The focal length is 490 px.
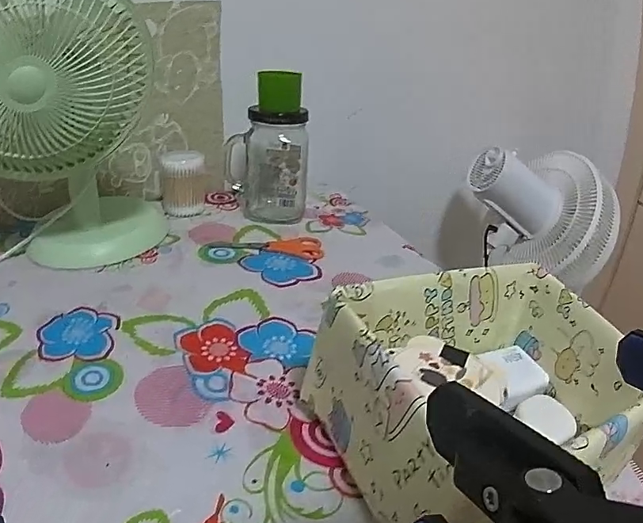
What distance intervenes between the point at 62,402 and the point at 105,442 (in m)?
0.05

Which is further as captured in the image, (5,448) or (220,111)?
(220,111)

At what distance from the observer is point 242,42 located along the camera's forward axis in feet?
2.06

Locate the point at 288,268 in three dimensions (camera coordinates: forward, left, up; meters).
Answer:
(0.504, 0.034, -0.007)

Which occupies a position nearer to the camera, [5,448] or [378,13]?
[5,448]

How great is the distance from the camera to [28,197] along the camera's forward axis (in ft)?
1.85

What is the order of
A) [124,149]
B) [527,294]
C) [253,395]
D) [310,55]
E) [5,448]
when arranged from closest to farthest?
[5,448] < [253,395] < [527,294] < [124,149] < [310,55]

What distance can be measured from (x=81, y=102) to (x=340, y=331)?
29.2cm

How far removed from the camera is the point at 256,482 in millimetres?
268

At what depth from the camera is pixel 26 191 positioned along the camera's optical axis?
0.56 meters

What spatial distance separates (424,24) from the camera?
0.74m

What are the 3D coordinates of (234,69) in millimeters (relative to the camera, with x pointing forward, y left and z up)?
(638, 105, 271)

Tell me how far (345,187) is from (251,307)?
0.42 m

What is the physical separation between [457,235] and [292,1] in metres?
0.56

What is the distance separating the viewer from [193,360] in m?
0.36

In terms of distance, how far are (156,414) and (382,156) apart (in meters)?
0.62

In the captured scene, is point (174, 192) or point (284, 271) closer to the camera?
point (284, 271)

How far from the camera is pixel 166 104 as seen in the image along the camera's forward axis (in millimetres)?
614

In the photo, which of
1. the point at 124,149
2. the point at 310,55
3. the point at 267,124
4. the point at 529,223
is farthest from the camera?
the point at 529,223

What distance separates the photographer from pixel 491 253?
2.691 ft

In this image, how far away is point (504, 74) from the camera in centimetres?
86.2

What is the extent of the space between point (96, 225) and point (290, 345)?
28.4 cm

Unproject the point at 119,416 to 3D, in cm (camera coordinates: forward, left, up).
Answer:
(29.7, 13.5, -10.3)
